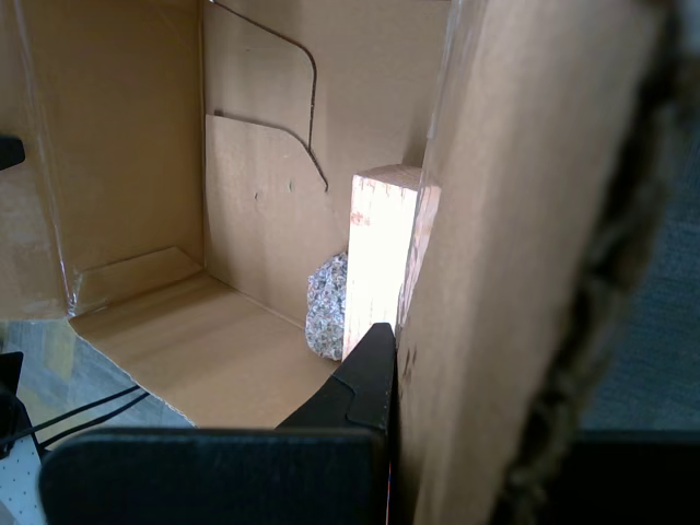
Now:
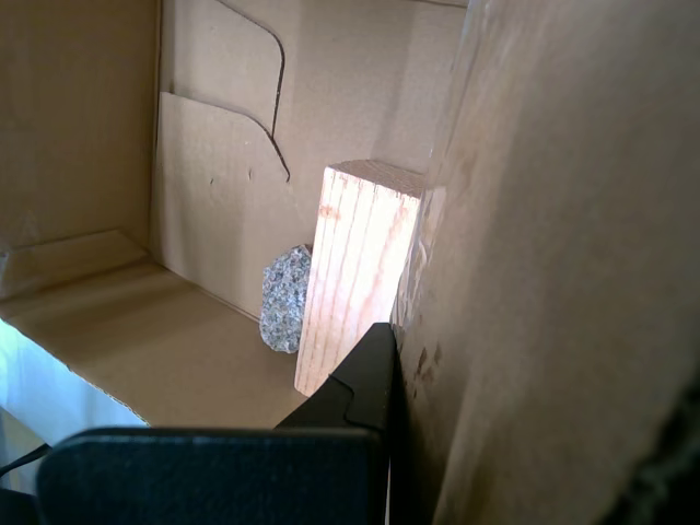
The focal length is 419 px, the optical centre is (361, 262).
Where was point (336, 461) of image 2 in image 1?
on the gripper
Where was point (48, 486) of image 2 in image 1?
on the gripper
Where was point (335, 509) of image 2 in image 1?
on the gripper
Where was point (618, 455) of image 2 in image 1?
on the gripper
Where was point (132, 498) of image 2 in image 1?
on the gripper
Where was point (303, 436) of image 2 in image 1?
on the gripper
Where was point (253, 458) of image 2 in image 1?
on the gripper
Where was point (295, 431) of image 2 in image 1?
on the gripper
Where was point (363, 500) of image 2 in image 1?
on the gripper
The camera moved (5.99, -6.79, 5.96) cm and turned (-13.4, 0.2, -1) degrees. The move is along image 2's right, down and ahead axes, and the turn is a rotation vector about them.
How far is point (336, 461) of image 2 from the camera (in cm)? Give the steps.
Same point in image 1: it moves with the camera, so can't triangulate
Estimated depth ≈ 3.3 cm
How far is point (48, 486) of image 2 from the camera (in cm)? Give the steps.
Same point in image 1: it moves with the camera, so can't triangulate
Estimated depth ≈ 3.3 cm
